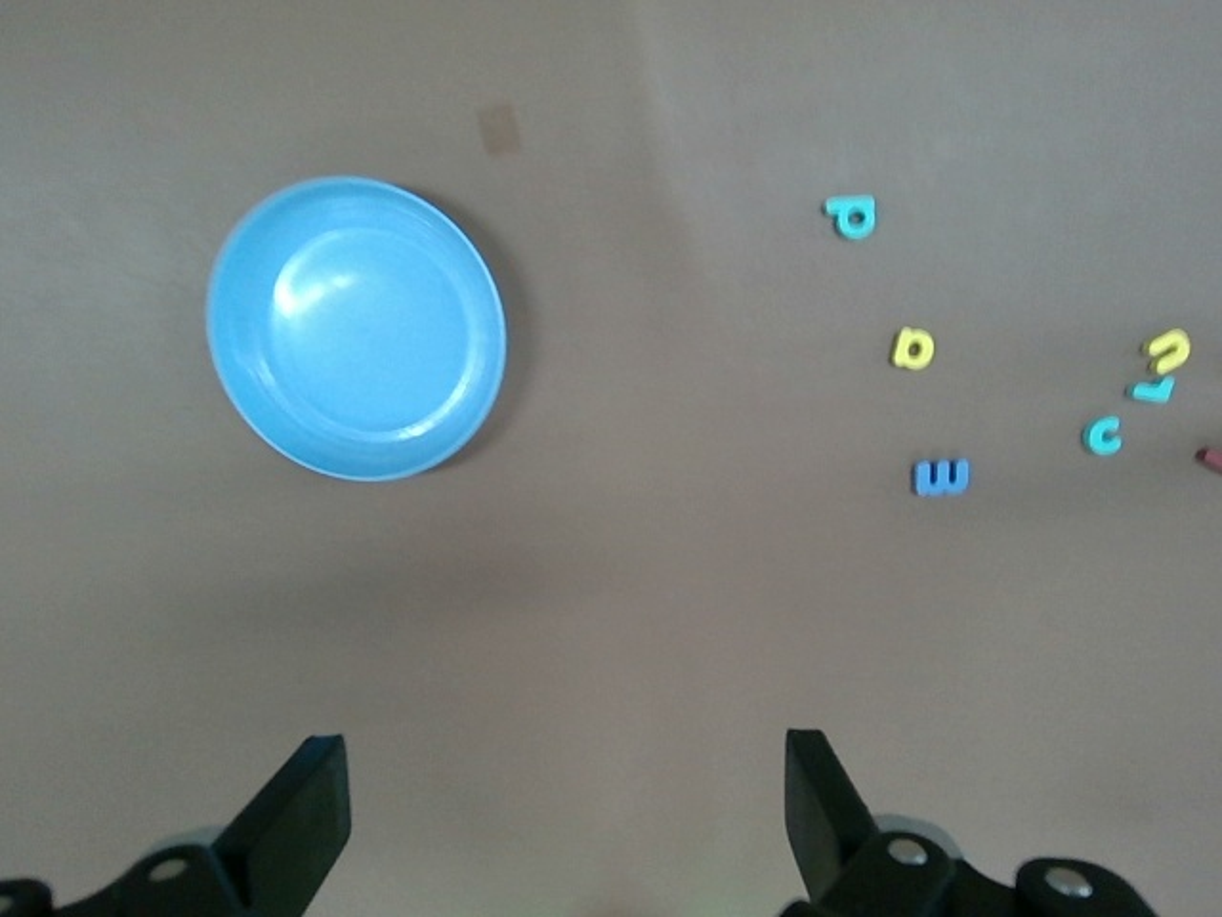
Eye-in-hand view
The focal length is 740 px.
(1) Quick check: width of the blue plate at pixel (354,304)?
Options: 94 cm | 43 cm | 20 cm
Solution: 20 cm
